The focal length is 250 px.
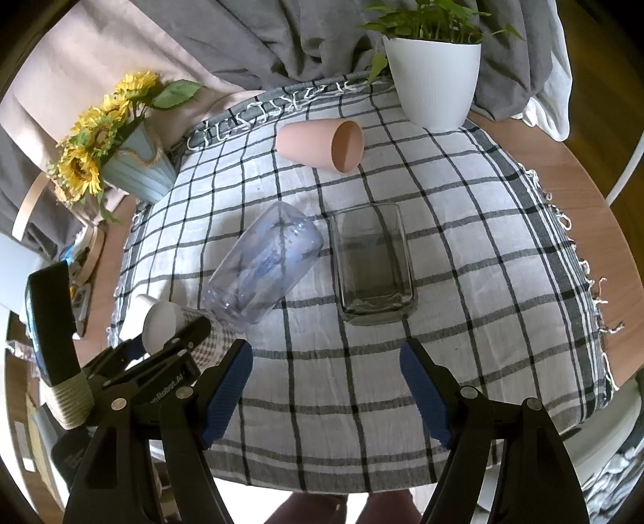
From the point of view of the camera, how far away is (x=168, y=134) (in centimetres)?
40.0

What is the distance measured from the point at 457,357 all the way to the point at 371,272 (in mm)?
116

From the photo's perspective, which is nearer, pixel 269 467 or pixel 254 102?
pixel 269 467

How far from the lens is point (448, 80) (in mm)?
215

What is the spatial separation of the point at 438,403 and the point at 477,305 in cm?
16.7

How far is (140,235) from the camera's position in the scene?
1.291 ft

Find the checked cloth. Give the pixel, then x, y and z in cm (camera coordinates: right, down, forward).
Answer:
(483, 242), at (16.7, -3.6, 22.1)

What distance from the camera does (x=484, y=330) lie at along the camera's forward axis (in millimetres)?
189

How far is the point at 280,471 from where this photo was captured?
182mm

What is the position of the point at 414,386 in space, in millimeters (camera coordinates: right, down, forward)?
(37, 46, 92)

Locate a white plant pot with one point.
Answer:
(437, 81)

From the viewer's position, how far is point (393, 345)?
20.9 cm

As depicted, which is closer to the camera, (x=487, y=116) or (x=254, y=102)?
(x=487, y=116)

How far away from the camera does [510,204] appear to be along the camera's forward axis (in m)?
0.227

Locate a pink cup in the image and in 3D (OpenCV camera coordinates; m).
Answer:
(322, 145), at (-0.003, -0.151, 0.258)

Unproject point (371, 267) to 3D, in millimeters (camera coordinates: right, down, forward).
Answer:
(46, -9, 243)

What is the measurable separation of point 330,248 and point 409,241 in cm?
8.4

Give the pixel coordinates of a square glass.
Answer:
(372, 262)

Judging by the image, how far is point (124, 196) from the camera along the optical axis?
1.736 feet

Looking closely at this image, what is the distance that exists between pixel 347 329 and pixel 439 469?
0.531 ft
